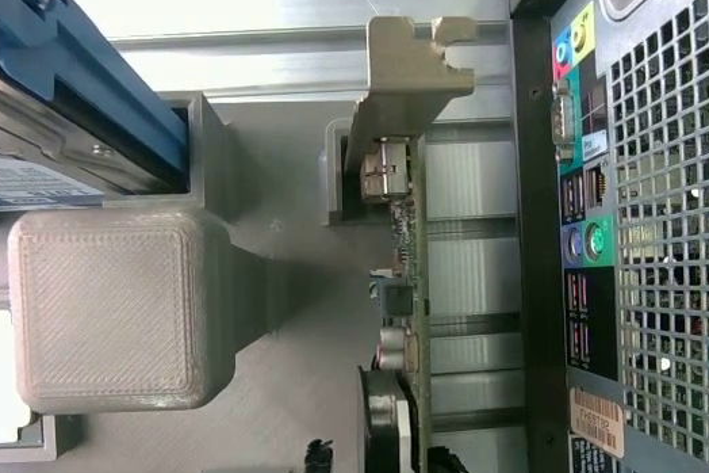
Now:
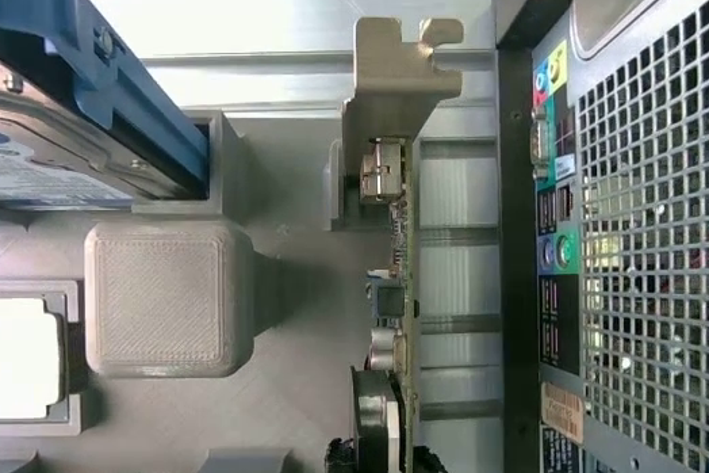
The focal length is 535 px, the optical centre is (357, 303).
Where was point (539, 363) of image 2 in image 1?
[566, 367]
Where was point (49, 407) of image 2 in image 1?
[21, 429]
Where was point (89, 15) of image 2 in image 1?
out of view
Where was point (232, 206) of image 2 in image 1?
[217, 200]
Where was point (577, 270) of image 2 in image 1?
[611, 261]
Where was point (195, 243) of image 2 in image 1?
[151, 236]
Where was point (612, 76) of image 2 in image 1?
[654, 35]
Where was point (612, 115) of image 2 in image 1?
[653, 82]
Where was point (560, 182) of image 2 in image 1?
[589, 163]
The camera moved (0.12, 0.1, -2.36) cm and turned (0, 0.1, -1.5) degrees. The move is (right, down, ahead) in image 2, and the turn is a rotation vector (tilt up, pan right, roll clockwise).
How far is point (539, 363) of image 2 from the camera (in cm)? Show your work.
Same point in image 1: (566, 367)
Lens distortion: small
Corrected for the turn = (566, 367) rotated by (0, -0.1, 1.5) degrees = (563, 372)
Parallax in x = 563 - 539 = 24 px
Pixels from centre = 563 - 357 = 206 px
Depth = (focal length * move right - pixels from centre * move ahead) / parallax = (535 * 0.12 - 206 * (-2.36)) / 24 = (64.2 - (-486.16)) / 24 = 550.36 / 24 = 22.9 cm
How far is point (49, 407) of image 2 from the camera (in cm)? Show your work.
Same point in image 1: (21, 429)
Lens distortion: small
Corrected for the turn = (21, 429) rotated by (0, -0.1, 1.5) degrees = (17, 420)
Parallax in x = 17 - 49 = -32 px
Pixels from centre = 17 - 357 = -340 px
Depth = (focal length * move right - pixels from centre * move ahead) / parallax = (535 * 0.12 - (-340) * (-2.36)) / (-32) = (64.2 - 802.4) / (-32) = -738.2 / (-32) = 23.1 cm
